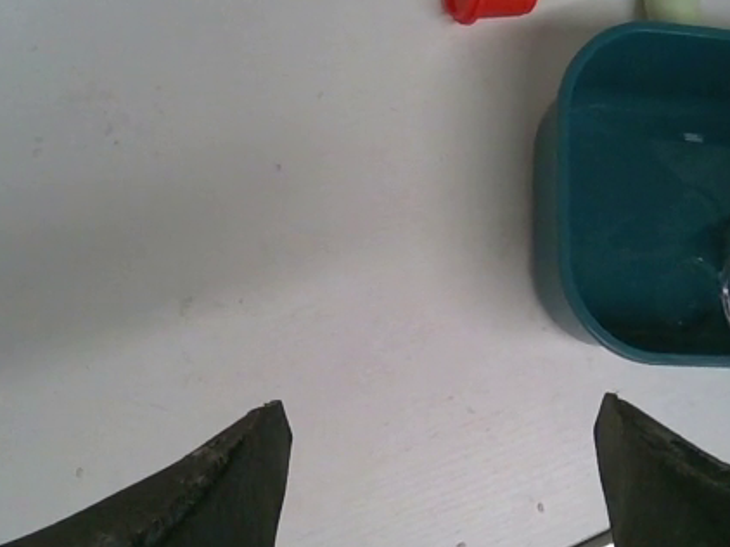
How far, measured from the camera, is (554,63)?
1.263 feet

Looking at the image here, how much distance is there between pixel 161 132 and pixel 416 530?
0.795ft

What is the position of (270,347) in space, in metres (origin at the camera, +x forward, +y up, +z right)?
(0.347, -0.038, -0.048)

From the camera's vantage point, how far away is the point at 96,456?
330mm

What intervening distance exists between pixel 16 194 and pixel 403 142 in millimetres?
196

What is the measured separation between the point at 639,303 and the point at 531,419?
0.295 ft

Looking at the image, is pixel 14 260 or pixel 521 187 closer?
pixel 14 260

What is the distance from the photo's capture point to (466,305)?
362mm

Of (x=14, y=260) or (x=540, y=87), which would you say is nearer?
(x=14, y=260)

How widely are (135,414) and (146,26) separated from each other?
0.647 feet

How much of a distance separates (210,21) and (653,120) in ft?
0.825

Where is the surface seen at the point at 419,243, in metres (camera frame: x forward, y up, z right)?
(0.363, 0.016, 0.029)

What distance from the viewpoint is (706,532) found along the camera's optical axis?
88 millimetres

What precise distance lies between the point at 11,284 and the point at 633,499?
12.28 inches

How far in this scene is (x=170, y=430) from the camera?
33.6 cm

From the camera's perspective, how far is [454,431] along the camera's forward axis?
35.3 centimetres

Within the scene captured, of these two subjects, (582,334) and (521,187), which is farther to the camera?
(521,187)

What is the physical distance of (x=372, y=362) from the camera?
352mm

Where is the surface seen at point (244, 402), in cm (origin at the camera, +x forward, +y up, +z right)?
(34.2, -6.5, -6.0)

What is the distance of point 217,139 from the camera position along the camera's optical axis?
1.168ft

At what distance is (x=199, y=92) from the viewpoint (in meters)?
0.358
